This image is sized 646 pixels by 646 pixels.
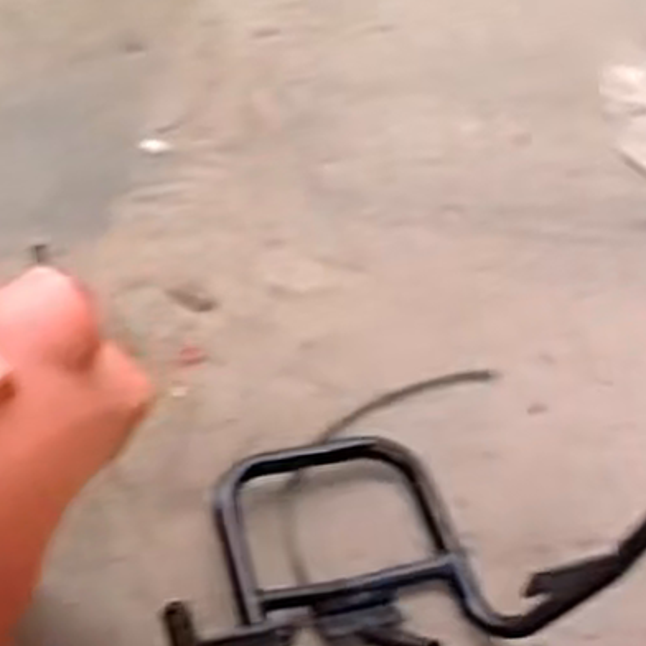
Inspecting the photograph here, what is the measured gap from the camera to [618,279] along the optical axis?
3.711ft

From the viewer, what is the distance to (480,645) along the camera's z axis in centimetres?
89.8

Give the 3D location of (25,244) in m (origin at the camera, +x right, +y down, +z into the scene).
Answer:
(-0.258, -0.068, 1.103)

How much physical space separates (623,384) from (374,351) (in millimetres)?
207

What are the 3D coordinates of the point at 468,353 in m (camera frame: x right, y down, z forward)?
(0.120, 0.026, 1.068)

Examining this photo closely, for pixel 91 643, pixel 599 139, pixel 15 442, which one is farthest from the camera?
pixel 599 139

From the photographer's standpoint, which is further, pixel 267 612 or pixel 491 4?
pixel 491 4

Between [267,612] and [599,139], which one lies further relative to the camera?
[599,139]

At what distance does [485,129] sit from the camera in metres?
1.21

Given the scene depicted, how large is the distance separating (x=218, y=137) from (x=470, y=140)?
9.15 inches

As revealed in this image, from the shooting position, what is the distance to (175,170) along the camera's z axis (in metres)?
1.16

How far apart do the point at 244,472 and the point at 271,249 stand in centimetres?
23.4

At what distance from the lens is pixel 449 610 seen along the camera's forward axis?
0.91 meters

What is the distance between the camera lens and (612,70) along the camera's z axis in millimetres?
1267

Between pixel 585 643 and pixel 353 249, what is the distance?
0.39 meters

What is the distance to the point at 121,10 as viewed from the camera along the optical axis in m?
1.26

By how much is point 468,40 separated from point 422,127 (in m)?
0.12

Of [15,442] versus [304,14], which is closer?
[15,442]

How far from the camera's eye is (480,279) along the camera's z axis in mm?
1110

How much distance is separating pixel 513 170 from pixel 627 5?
258 mm

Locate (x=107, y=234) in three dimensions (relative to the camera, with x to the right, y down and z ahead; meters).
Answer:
(-0.187, -0.077, 1.111)

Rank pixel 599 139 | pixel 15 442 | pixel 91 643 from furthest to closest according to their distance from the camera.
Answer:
pixel 599 139 → pixel 91 643 → pixel 15 442

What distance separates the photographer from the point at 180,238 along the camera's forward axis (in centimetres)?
110.4
